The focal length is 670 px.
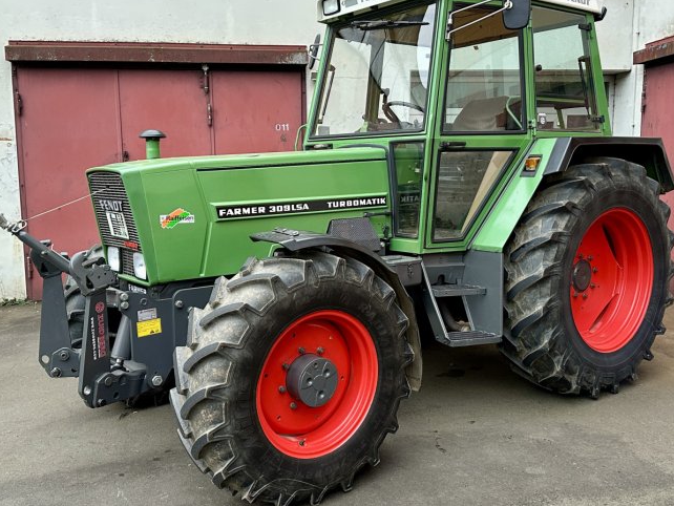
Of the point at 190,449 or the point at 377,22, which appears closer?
the point at 190,449

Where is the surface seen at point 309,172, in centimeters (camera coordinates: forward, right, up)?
(357, -15, 43)

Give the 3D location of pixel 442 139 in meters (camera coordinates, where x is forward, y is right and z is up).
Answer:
(3.66, 0.58, 0.62)

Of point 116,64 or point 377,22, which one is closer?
point 377,22

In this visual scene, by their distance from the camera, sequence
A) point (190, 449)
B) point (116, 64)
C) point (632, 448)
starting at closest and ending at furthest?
point (190, 449)
point (632, 448)
point (116, 64)

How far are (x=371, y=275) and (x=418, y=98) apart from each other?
1250mm

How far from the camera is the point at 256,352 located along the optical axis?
272 cm

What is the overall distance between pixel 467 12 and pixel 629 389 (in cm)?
255

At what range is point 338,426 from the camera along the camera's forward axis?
308 cm

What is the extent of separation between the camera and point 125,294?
3.15 meters

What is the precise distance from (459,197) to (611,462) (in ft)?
5.23

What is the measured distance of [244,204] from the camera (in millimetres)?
3391

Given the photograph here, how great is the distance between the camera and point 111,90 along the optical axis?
7.19m

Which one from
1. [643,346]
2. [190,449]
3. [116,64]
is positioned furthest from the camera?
[116,64]

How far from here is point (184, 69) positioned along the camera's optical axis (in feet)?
23.9

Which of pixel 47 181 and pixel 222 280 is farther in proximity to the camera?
pixel 47 181

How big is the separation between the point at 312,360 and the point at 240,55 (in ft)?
16.6

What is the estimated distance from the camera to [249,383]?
2700 millimetres

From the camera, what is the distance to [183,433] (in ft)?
8.89

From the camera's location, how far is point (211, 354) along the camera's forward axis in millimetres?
2663

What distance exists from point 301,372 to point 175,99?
16.9 feet

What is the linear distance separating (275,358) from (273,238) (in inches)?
20.6

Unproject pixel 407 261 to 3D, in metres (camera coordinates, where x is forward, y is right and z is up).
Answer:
(3.66, 0.38, -0.05)
